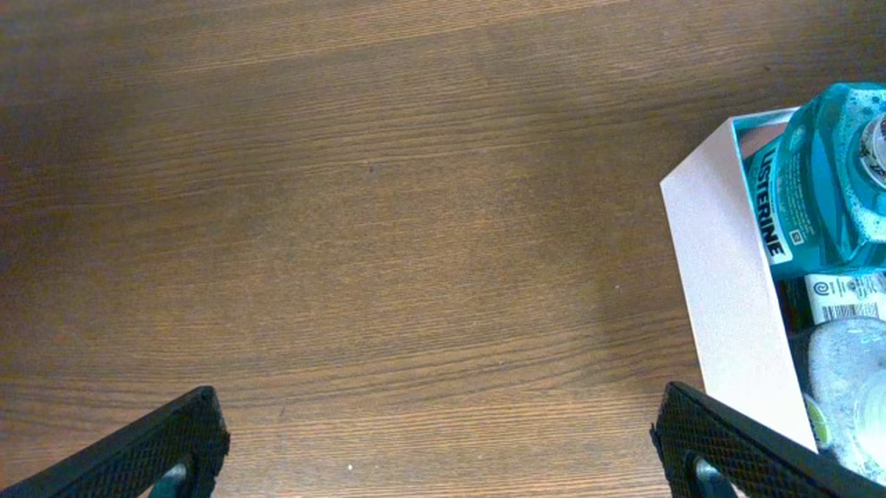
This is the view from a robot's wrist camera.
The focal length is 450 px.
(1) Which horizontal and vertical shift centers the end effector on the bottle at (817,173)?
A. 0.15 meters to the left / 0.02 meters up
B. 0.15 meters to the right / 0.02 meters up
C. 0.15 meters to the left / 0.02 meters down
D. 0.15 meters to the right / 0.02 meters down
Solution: B. 0.15 meters to the right / 0.02 meters up
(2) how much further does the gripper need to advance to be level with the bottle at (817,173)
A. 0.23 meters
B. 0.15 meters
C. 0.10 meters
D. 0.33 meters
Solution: C. 0.10 meters
